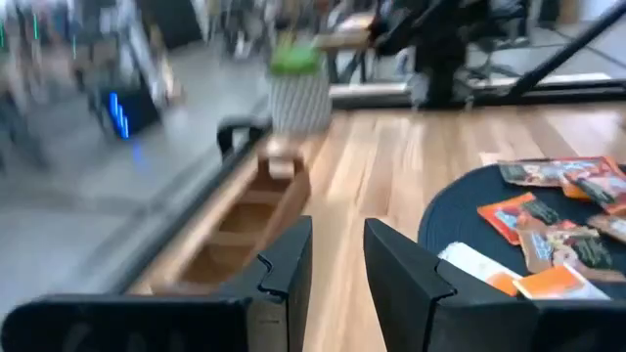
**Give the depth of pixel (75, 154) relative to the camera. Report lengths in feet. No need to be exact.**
10 feet

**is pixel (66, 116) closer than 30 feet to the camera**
yes

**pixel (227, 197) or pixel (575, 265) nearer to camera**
pixel (575, 265)

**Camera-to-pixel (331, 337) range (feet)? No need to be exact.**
1 foot

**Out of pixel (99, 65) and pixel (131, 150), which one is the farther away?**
pixel (99, 65)

